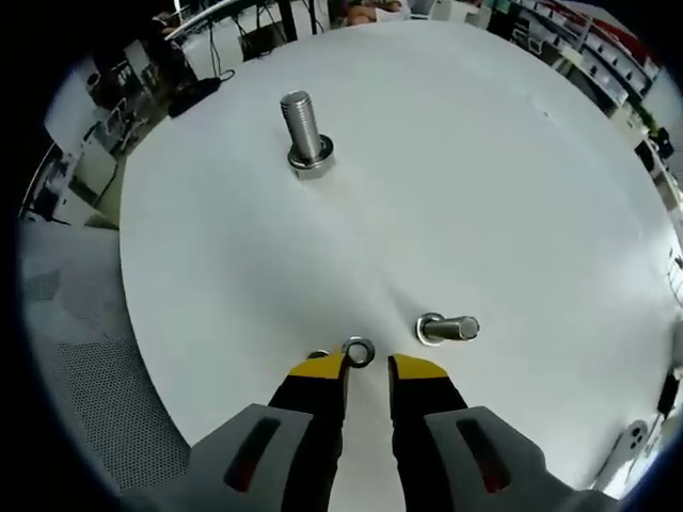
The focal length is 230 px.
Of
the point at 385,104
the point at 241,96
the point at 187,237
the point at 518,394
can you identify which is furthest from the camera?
the point at 241,96

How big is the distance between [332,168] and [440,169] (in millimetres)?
86

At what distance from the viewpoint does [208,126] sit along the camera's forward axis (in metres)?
0.21

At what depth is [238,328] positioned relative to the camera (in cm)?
13.0

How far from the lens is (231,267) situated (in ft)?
0.47

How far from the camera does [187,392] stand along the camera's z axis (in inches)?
4.47

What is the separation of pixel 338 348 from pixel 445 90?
0.973 feet

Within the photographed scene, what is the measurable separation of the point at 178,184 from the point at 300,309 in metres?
0.20

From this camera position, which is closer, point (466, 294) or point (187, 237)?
point (466, 294)

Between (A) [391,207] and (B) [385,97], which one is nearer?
(A) [391,207]

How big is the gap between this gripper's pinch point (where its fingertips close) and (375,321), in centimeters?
1.7

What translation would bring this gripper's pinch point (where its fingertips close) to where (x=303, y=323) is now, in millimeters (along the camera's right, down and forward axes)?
(-44, -15, 3)

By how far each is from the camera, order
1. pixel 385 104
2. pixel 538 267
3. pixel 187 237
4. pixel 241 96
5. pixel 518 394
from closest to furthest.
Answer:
1. pixel 518 394
2. pixel 538 267
3. pixel 187 237
4. pixel 385 104
5. pixel 241 96

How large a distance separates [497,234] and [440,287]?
0.209ft

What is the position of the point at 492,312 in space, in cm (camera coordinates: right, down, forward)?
(8.8, 3.6, 12.6)

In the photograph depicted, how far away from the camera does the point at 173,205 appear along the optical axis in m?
0.17

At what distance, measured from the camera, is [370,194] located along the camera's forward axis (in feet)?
0.52

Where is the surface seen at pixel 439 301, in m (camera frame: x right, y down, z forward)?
(0.050, 0.027, 0.131)

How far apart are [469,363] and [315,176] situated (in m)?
0.17

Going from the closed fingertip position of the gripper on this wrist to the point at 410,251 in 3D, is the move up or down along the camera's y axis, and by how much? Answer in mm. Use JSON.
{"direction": "up", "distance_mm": 59}

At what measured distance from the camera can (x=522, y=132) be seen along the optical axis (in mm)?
184

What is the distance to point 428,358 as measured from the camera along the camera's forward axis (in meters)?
0.12

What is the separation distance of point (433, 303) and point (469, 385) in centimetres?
6.0

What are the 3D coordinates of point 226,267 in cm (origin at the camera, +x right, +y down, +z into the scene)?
(-9.5, 0.8, 14.4)

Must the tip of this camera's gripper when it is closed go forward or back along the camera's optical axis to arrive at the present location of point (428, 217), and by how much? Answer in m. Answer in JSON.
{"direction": "forward", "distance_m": 0.022}

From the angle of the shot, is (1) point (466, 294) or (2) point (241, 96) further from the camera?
(2) point (241, 96)

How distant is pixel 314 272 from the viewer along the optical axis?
140 mm
